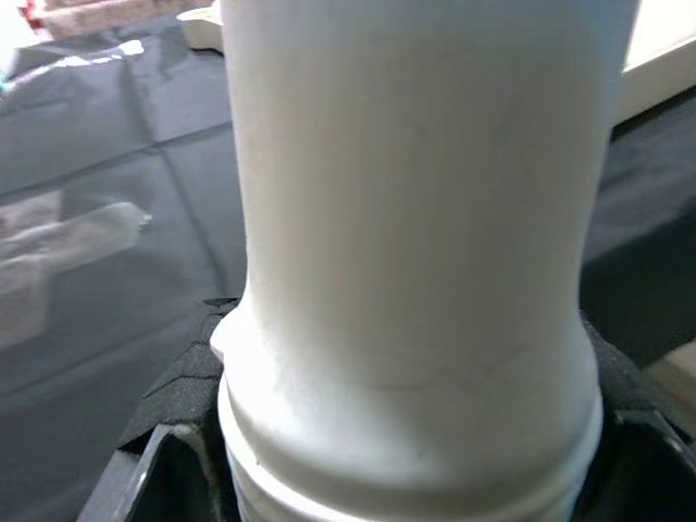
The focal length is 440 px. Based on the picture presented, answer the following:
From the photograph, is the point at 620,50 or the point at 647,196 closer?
the point at 620,50

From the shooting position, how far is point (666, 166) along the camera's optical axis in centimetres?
25.0

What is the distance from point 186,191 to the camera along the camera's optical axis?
30.1 centimetres

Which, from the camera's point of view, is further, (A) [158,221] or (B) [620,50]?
(A) [158,221]

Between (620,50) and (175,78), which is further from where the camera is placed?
(175,78)

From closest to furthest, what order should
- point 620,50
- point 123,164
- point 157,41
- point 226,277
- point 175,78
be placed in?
point 620,50 → point 226,277 → point 123,164 → point 175,78 → point 157,41

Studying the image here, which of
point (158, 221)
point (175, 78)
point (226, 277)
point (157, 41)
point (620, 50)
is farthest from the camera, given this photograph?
point (157, 41)

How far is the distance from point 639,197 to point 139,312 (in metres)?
0.26

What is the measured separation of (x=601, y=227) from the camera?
0.22 meters

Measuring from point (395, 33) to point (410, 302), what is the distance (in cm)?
3.0

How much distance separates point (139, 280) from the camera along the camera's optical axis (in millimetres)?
234

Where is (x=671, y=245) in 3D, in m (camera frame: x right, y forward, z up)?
(0.154, 0.216, 0.010)

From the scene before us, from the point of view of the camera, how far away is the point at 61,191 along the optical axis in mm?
323

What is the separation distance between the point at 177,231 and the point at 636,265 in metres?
0.24

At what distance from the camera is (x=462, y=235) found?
0.05 metres

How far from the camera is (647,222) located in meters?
0.22

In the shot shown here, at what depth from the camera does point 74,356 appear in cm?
19.8

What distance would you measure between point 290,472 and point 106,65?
663 millimetres

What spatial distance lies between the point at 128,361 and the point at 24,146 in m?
0.33

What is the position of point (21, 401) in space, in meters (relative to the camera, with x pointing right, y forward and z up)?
(-0.135, 0.182, -0.056)

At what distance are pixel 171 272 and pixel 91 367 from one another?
2.42 inches

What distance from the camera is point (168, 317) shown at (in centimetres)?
21.1

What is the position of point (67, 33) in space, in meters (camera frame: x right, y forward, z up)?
(-0.673, 1.047, 0.547)
